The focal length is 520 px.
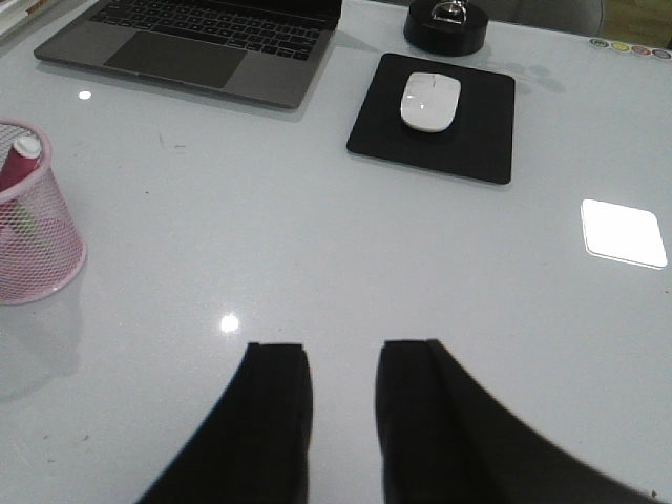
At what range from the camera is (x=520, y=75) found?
63.9cm

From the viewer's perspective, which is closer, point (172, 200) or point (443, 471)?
point (443, 471)

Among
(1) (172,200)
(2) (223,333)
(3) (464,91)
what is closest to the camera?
(2) (223,333)

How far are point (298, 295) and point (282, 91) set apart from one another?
0.265 m

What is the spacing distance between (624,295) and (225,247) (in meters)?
0.322

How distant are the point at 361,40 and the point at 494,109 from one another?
0.663ft

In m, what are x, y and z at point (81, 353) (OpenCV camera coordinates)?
(-0.168, 0.076, 0.348)

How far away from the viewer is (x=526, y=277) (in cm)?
42.1

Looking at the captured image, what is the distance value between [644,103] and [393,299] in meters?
0.439

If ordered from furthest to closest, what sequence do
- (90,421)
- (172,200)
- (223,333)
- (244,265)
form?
(172,200)
(244,265)
(223,333)
(90,421)

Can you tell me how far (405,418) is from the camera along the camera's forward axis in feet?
0.274

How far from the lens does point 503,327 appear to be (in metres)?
0.387

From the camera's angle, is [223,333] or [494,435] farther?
[223,333]

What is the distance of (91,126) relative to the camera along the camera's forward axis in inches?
20.07

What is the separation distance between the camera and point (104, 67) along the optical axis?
1.855 ft

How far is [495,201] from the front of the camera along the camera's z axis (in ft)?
1.580

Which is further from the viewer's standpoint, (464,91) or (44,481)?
(464,91)

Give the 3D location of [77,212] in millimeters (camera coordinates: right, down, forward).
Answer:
(-212, -23, 433)

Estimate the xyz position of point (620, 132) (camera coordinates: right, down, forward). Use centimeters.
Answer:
(31.4, -11.7, 57.0)

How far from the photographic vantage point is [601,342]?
0.385 meters

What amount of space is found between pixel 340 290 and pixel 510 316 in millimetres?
131

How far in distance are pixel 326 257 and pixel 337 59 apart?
31.9 cm

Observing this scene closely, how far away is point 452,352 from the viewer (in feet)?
1.196
